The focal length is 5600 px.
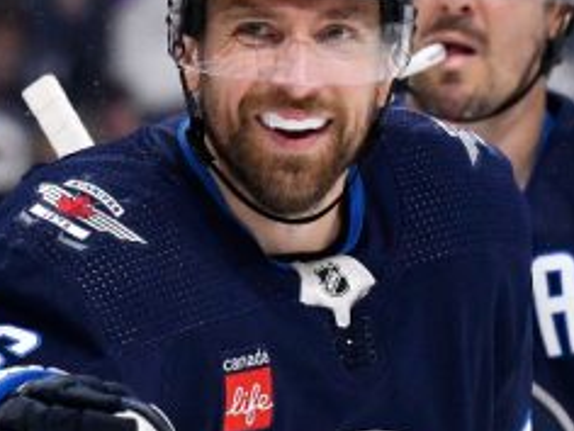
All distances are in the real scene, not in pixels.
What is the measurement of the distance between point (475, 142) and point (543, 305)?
31.1 inches

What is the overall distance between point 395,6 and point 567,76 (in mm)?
4818

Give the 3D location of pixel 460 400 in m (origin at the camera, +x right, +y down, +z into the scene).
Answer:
(0.17, 0.18, 5.57)

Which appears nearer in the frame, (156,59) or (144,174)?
(144,174)

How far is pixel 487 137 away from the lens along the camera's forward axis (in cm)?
707

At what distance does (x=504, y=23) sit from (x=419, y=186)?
4.17ft

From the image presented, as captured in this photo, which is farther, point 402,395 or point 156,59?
point 156,59

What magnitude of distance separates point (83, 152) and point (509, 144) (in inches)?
57.1

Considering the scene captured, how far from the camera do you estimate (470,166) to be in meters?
5.92

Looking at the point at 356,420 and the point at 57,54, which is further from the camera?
the point at 57,54

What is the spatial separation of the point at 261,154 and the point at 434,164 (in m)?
0.42

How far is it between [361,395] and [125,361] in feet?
1.01

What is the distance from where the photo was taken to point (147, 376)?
5220mm

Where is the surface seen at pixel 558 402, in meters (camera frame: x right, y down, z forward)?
(0.33, 0.23, 6.81)

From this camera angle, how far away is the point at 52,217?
533 cm

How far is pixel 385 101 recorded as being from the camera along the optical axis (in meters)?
5.62

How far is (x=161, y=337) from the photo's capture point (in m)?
5.25

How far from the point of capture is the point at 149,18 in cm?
1055

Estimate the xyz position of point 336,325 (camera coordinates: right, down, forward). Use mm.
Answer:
(49, 107, 5459)

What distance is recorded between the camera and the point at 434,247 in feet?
18.6

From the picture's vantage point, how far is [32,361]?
16.9ft
